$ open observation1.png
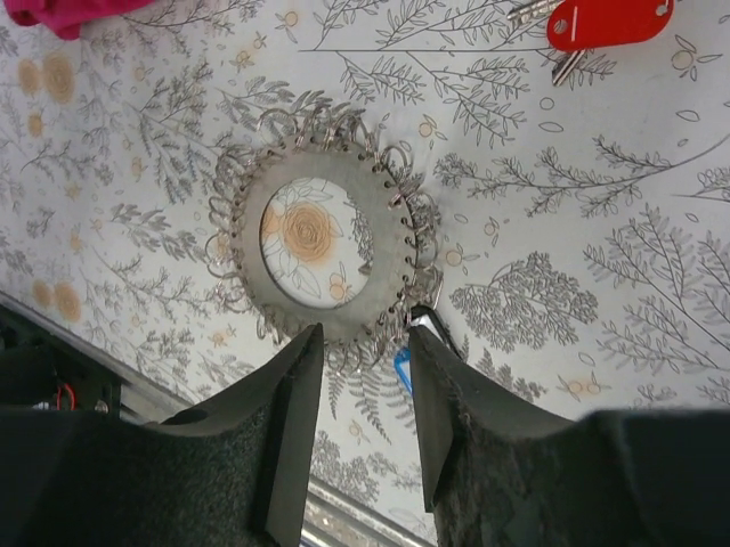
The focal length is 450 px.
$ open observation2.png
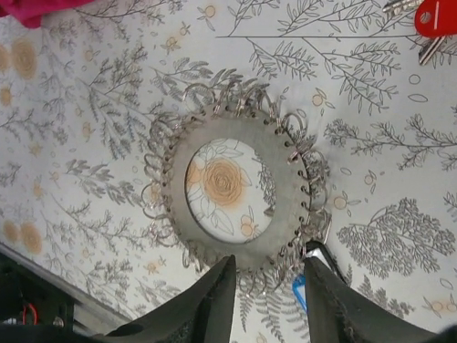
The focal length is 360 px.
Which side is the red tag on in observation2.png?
Right.
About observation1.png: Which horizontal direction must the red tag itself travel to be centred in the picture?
Left.
